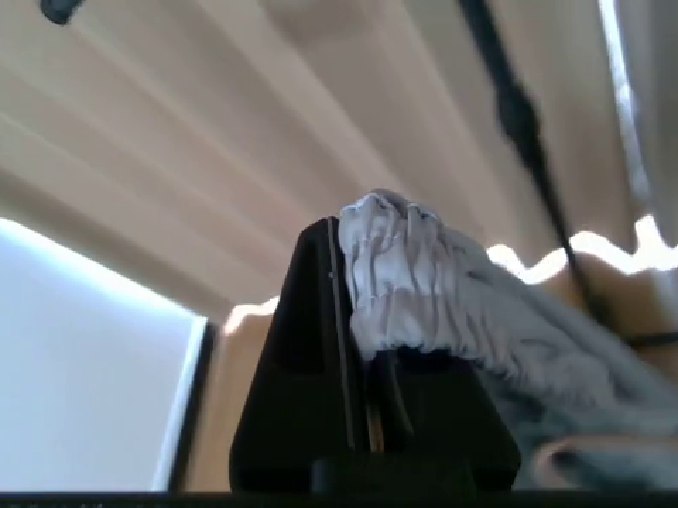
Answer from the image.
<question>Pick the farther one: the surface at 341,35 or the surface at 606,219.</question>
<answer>The surface at 606,219</answer>
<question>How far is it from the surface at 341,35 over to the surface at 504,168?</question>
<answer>About 375 mm</answer>
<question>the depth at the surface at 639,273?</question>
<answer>About 1053 mm</answer>
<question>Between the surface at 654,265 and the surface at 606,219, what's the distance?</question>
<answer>About 226 mm</answer>
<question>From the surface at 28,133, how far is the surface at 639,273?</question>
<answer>About 1315 mm</answer>
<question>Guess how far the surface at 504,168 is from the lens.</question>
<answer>About 817 mm</answer>
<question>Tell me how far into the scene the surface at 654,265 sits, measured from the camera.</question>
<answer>About 1033 mm</answer>
